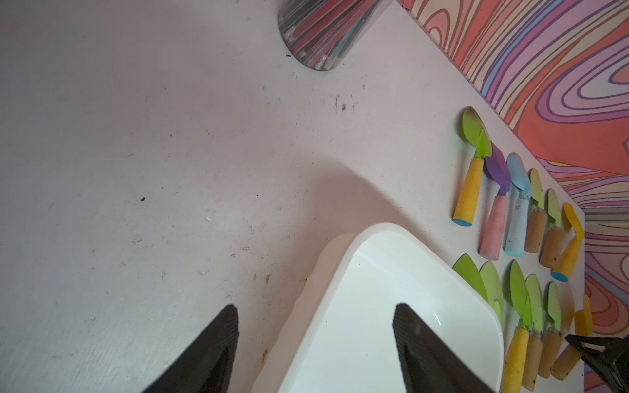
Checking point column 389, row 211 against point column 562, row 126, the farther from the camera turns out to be point column 562, row 126.
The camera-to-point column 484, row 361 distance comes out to ten inches.
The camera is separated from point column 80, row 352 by six inches.
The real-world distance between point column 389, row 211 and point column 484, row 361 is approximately seven inches.
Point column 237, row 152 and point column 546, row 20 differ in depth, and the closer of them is point column 237, row 152.
